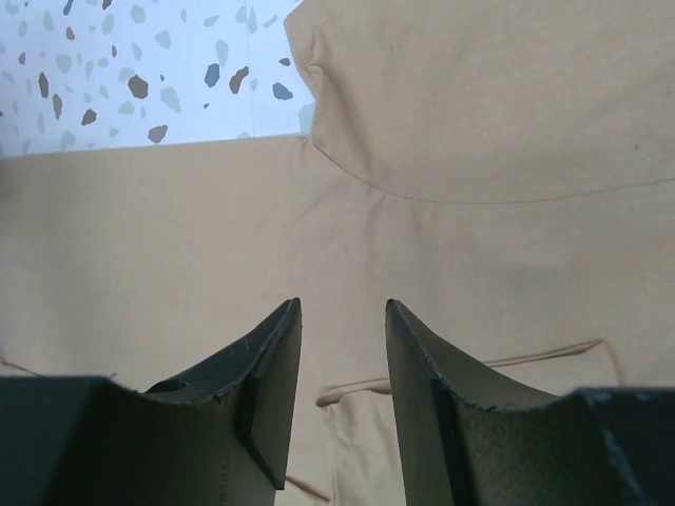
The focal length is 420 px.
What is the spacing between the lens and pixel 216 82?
278mm

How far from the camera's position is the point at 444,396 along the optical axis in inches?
2.68

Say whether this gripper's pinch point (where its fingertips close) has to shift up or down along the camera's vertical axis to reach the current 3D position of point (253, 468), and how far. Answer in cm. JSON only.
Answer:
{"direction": "down", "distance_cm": 2.1}

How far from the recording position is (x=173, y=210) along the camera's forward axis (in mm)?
313

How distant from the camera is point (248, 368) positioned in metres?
0.08

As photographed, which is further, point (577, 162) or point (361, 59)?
point (361, 59)

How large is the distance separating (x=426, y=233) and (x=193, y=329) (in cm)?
20.1

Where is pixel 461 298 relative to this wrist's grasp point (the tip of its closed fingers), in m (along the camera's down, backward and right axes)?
(0.004, -0.087, 0.067)

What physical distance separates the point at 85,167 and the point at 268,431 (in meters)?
0.34

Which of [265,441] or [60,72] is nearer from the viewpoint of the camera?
[265,441]

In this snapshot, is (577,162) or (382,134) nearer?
(577,162)

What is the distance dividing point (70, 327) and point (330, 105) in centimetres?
33.2

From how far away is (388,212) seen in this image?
24.5 cm

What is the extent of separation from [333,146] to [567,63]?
12.9 centimetres

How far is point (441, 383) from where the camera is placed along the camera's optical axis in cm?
7.6

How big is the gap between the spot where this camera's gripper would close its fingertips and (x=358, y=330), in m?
0.12

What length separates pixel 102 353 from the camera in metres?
0.38

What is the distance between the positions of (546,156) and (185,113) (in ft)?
0.78

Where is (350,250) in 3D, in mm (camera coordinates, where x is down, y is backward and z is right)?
(-6, -258, 3)

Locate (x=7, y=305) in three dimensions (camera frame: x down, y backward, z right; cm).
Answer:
(4.8, -42.8, -35.3)

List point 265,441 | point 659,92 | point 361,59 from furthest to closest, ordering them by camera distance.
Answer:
1. point 361,59
2. point 659,92
3. point 265,441

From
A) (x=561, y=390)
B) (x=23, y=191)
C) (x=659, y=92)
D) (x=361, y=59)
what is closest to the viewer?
(x=659, y=92)

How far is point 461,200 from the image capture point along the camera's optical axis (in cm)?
22.8

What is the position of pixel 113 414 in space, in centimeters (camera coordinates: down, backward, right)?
(1.4, -3.7, -2.1)

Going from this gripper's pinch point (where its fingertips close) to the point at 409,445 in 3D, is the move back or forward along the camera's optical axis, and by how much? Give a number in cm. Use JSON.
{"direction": "back", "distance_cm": 5.1}

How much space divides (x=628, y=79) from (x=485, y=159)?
0.231ft

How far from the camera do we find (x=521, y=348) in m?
0.23
